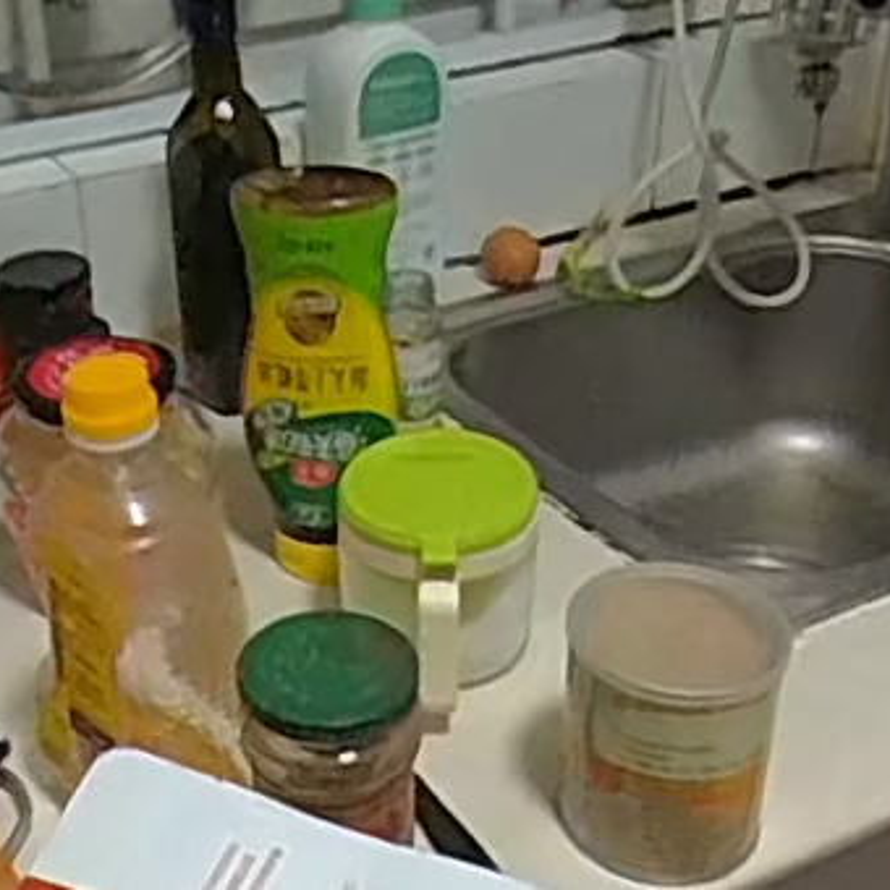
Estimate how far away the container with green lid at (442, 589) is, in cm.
70.6
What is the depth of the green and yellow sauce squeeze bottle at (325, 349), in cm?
75.2
